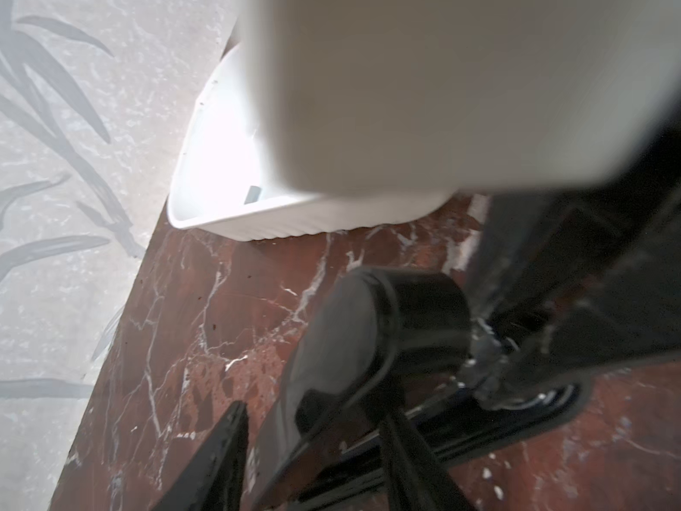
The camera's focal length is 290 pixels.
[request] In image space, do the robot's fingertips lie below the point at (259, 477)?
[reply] no
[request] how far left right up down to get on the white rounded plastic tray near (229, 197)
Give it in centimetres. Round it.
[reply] 8 left, 0 up
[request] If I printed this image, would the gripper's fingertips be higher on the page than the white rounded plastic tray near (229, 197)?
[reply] no
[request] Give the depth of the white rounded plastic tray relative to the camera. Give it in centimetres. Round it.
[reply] 30
